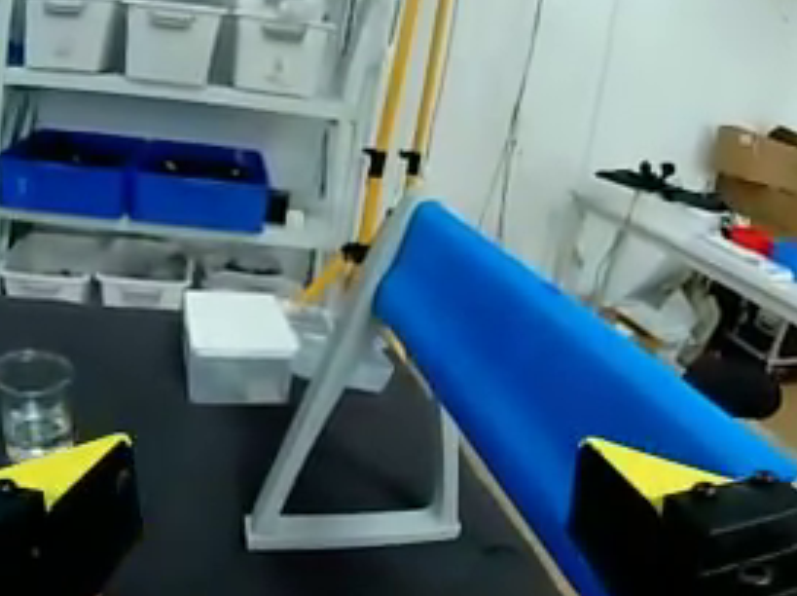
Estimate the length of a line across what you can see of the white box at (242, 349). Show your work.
Physical size ≈ 10.6 cm
Opposite edges: (185, 349), (296, 349)
Size in pixels = 296 - 185 = 111 px
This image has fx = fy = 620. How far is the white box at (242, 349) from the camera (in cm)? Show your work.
Depth = focal length × physical size / size in pixels = 620 × 10.6 / 111 = 59.2 cm
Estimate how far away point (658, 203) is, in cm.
206.0
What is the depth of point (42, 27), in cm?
152.1
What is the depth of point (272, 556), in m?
0.396
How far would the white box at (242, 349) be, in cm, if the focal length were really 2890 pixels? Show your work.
Depth = focal length × physical size / size in pixels = 2890 × 10.6 / 111 = 276.0 cm
